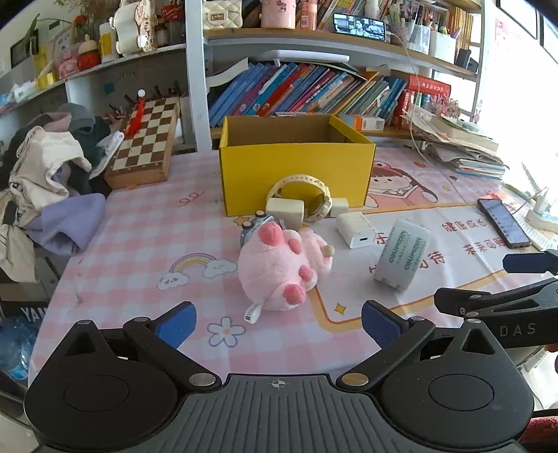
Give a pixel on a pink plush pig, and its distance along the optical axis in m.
(279, 268), 0.24 meters

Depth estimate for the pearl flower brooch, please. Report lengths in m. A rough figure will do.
I don't see a pearl flower brooch.

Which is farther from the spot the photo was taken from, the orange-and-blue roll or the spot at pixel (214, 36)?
This photo doesn't show any orange-and-blue roll.

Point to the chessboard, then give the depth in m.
(146, 143), 0.51 meters

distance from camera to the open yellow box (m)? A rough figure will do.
About 0.36 meters.

